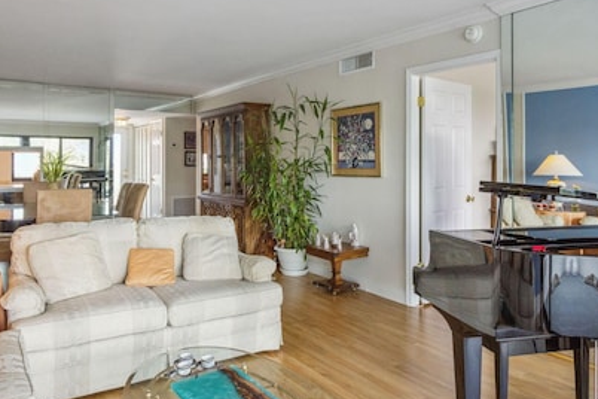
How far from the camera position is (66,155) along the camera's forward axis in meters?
6.88

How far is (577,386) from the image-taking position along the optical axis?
2.33 metres

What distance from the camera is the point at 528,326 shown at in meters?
1.96

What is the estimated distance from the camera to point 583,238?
8.03 ft

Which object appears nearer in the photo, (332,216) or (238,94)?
(332,216)

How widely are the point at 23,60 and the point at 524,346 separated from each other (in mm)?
5678

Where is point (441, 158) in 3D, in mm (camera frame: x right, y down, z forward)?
(1380, -413, 4420)

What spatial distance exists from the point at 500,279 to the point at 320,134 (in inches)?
134

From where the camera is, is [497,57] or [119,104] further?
[119,104]

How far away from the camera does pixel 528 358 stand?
3317 mm

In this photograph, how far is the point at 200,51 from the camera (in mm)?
4794

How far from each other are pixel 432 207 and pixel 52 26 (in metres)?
3.85

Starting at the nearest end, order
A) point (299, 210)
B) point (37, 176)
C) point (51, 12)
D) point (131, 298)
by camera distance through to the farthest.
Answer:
point (131, 298) < point (51, 12) < point (299, 210) < point (37, 176)

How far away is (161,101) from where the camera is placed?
7.78m

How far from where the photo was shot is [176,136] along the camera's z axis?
8.48 metres

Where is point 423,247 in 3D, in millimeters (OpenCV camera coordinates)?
(1166, 438, 4363)

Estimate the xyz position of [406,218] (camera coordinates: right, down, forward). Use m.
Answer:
(1.01, 0.16, 4.30)

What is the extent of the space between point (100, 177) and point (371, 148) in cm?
469

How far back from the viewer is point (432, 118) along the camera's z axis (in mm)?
4282

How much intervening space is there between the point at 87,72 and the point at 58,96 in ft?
4.06

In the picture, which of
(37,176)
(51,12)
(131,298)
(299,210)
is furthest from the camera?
(37,176)

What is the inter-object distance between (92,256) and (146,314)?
613 millimetres
